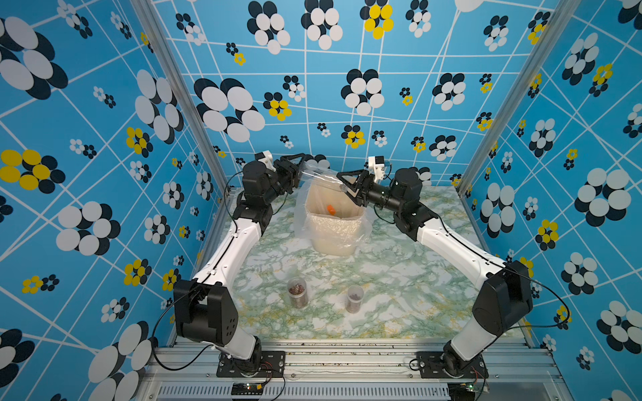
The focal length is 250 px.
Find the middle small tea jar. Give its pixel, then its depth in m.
(354, 298), 0.770 m
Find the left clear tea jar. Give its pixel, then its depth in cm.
(297, 286), 84.3 cm
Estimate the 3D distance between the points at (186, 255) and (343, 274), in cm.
60.6
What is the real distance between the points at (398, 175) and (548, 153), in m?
0.56
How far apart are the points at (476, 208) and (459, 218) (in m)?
0.12
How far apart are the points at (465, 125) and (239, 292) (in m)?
1.10
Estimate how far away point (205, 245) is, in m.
1.09
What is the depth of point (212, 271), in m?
0.46
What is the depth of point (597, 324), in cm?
63.7
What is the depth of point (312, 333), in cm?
81.4
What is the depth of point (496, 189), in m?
1.01
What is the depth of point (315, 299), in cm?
88.6
